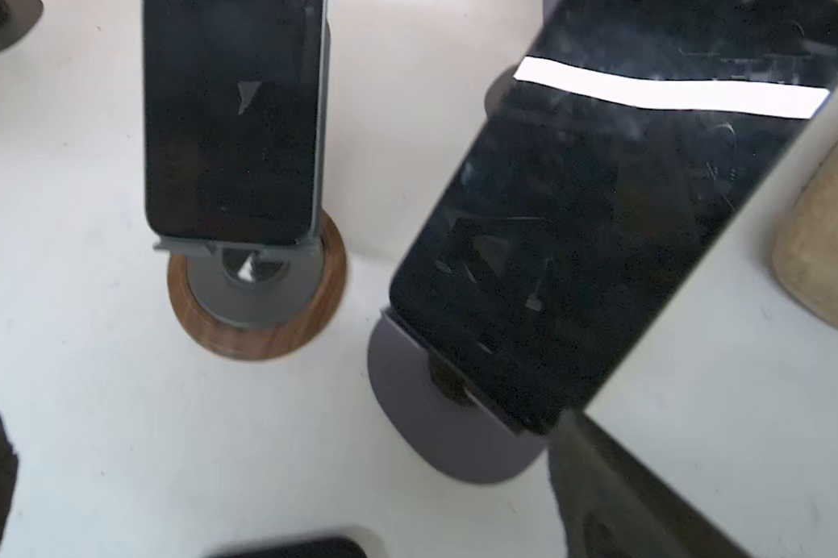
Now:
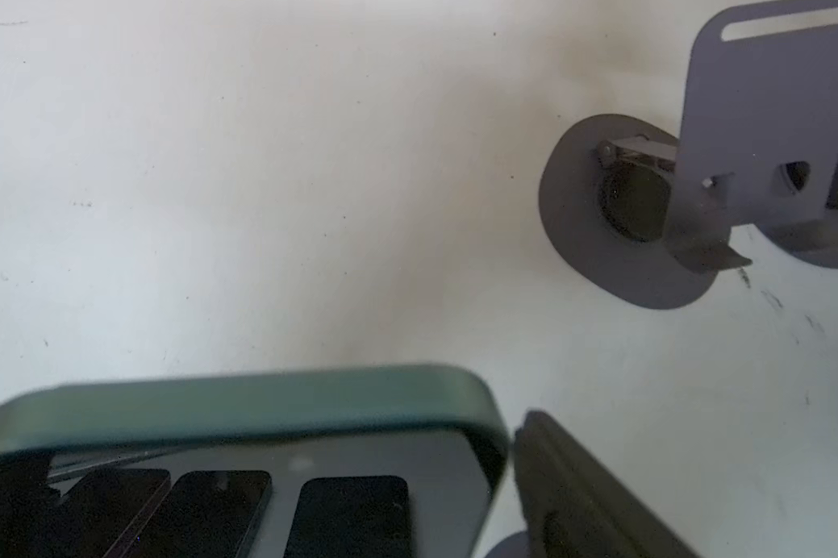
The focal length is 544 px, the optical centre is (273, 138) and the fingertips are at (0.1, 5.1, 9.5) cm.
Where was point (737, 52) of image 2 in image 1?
out of view
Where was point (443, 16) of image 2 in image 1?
[430, 5]
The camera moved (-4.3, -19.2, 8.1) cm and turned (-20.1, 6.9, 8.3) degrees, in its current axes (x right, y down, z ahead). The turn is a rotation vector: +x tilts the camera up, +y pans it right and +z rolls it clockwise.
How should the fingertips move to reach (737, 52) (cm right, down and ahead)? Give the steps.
In image 1: out of view, so can't triangulate
Depth ≈ 17.1 cm
Right of the camera ≈ 14.6 cm
Down from the camera ≈ -2.5 cm
Offset = (right, down, depth) − fingertips = (14.6, -2.5, 17.1) − (0.1, 5.1, 9.5) = (14.5, -7.6, 7.6) cm
Between the fingers? no
